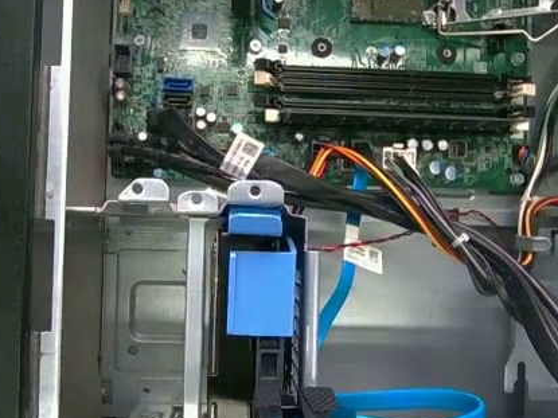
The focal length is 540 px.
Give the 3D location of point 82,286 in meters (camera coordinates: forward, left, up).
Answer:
(0.260, 0.097, -0.039)

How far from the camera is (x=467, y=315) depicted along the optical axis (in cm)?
33.4

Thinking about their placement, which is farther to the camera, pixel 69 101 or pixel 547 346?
pixel 547 346

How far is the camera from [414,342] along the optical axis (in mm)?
331

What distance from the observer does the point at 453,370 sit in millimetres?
332

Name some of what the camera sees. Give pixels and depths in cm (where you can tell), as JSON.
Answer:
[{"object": "blue flat cable", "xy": [406, 417]}, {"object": "disk", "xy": [260, 274], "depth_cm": 16.4}]

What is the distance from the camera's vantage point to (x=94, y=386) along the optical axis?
27.9cm

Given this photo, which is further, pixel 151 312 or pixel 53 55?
pixel 151 312

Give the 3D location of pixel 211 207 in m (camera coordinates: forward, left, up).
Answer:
(0.163, 0.021, 0.000)

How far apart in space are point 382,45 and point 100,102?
165 millimetres

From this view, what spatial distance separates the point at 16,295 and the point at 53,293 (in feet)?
0.033

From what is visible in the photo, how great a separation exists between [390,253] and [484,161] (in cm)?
7.7

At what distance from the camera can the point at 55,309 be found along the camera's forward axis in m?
0.150

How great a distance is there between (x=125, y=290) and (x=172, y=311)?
0.099ft

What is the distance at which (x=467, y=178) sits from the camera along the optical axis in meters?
0.318

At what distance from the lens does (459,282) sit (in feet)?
1.098

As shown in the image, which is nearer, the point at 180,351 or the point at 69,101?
the point at 69,101

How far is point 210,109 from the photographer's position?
0.304m
